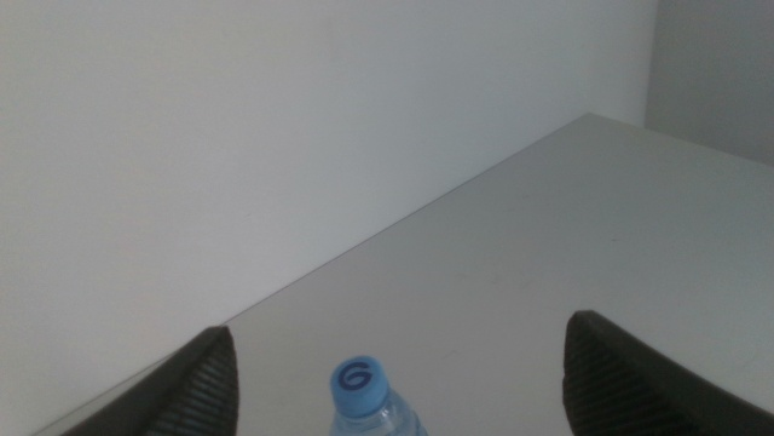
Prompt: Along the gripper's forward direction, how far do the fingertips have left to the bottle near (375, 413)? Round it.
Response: Close to 6 in.

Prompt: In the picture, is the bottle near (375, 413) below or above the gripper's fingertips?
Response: In the picture, the bottle near (375, 413) is below the gripper's fingertips.

